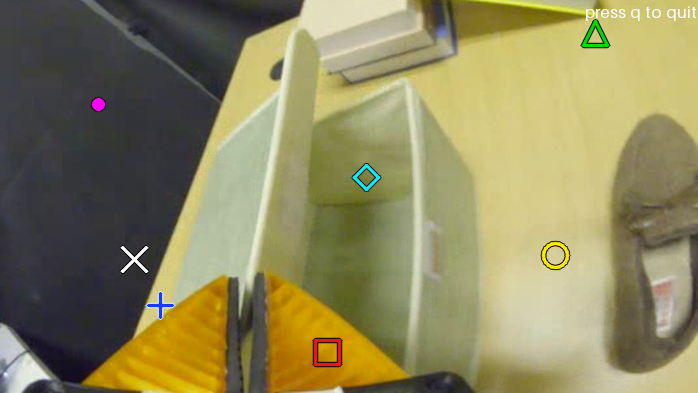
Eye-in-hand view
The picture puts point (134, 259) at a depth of 98.2 cm.
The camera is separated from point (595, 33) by 41.7 cm.
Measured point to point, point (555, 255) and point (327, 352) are 30.8 cm apart.
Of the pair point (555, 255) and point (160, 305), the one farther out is point (160, 305).
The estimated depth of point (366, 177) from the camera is 42.9 cm.
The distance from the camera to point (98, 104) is 83.7 cm.
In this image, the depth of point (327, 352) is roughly 10.9 cm.
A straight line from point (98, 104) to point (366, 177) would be 74.7 cm long.
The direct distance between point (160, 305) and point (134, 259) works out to 49.9 cm.
